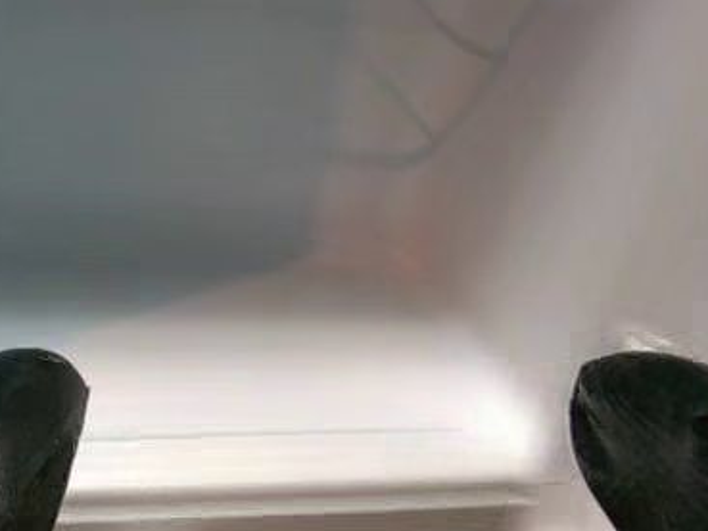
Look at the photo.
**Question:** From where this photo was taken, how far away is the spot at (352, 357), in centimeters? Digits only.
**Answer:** 36.3

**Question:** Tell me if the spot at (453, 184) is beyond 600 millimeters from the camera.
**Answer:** No.

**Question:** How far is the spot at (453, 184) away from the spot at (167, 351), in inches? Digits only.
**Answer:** 6.6

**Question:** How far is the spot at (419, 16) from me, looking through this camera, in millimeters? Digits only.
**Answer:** 397

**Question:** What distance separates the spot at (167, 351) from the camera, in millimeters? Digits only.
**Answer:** 342

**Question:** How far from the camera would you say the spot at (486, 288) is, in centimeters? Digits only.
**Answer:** 37.5

